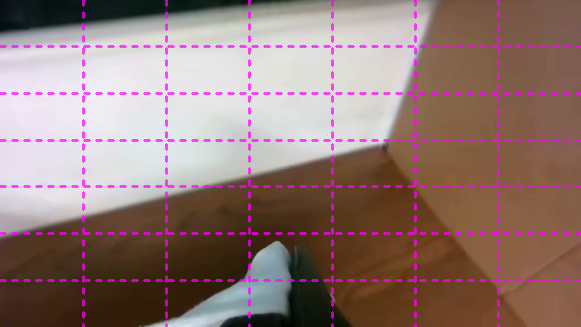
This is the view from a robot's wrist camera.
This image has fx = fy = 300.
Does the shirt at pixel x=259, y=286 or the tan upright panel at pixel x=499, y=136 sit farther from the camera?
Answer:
The tan upright panel
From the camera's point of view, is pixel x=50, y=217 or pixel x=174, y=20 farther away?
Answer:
Pixel x=50, y=217
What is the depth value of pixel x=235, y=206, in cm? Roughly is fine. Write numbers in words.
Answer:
Sixty-eight centimetres
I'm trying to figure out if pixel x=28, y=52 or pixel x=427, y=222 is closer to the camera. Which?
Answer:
Pixel x=28, y=52
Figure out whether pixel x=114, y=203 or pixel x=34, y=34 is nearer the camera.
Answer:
Pixel x=34, y=34
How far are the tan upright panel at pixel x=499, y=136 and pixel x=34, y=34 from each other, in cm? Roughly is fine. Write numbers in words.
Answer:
Seventy-three centimetres
